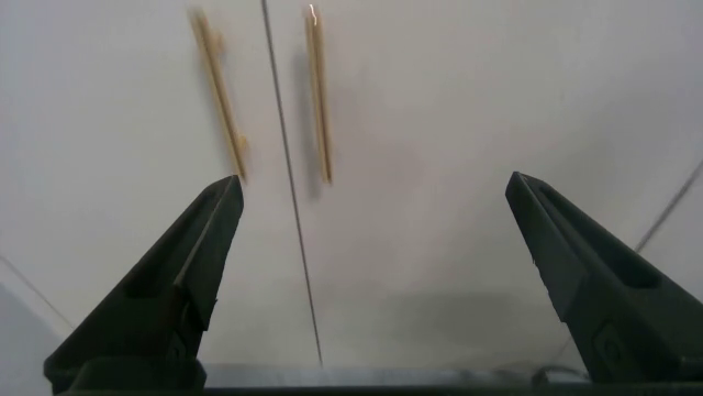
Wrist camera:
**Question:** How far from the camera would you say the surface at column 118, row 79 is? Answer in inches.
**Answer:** It's 11.0 inches away.

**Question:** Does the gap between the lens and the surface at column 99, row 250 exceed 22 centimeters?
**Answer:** Yes

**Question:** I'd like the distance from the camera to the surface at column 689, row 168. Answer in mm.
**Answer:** 332 millimeters from the camera.

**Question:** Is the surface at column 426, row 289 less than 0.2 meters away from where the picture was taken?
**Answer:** No

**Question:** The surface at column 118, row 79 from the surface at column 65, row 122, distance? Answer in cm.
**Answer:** Close to 7.3 centimeters.

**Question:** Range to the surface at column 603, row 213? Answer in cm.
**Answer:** About 37.1 centimeters from the camera.

